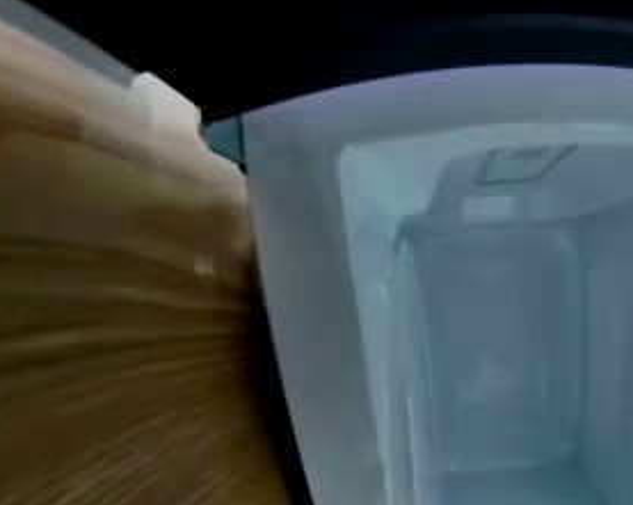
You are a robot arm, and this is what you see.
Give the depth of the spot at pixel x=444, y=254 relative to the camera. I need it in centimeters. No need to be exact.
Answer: 34
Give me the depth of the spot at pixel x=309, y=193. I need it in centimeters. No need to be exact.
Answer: 11
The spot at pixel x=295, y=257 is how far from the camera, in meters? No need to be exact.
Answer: 0.11
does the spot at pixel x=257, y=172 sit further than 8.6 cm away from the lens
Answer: Yes
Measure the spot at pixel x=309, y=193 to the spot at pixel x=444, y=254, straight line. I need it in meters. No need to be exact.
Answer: 0.27
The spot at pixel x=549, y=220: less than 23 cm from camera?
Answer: No
